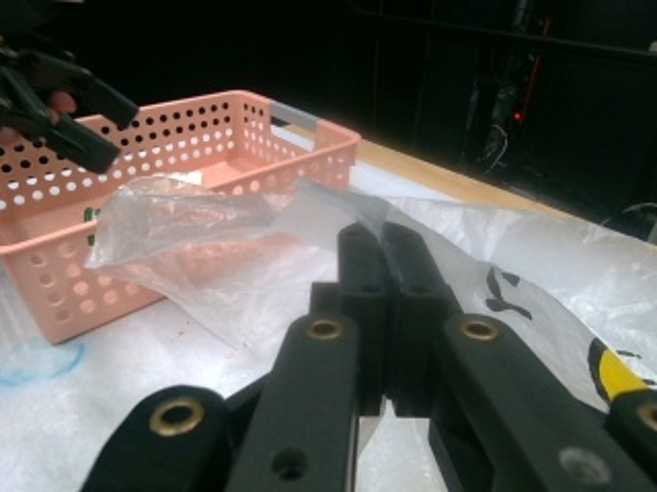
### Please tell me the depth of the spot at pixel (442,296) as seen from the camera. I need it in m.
0.079 m or so.

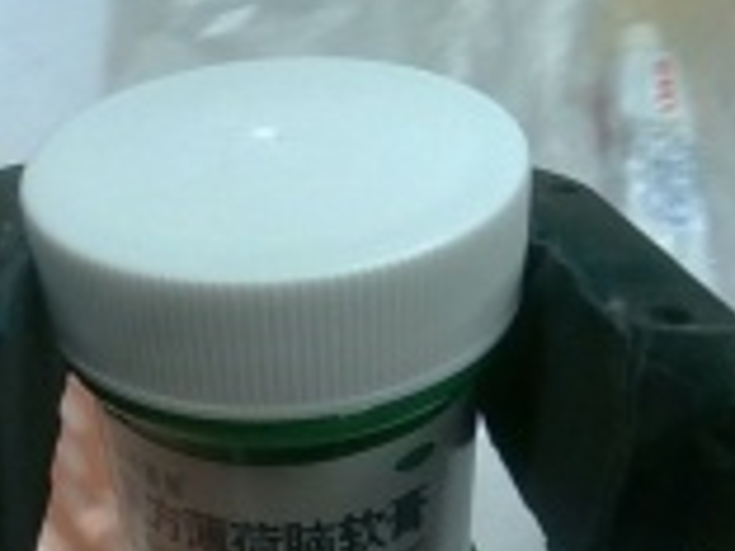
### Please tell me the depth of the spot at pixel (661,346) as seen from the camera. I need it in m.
0.080 m or so.

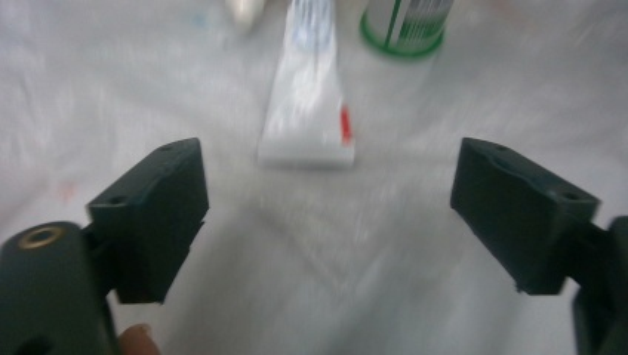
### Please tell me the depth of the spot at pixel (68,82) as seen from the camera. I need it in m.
0.126 m or so.

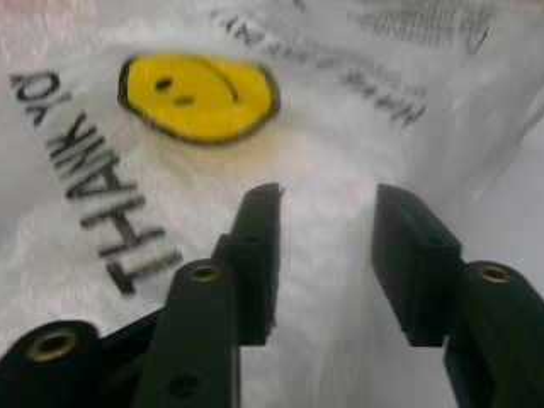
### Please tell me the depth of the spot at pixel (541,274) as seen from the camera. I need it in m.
0.166 m or so.

